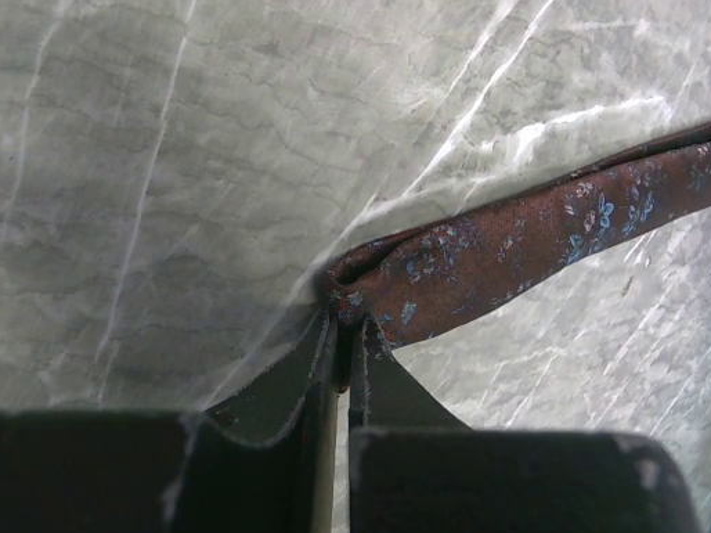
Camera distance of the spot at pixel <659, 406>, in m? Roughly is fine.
0.33
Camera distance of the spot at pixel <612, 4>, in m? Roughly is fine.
0.18
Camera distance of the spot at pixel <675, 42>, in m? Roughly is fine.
0.20
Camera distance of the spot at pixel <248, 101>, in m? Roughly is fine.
0.12
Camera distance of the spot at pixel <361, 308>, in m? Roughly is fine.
0.15
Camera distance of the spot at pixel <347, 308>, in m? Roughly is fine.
0.15
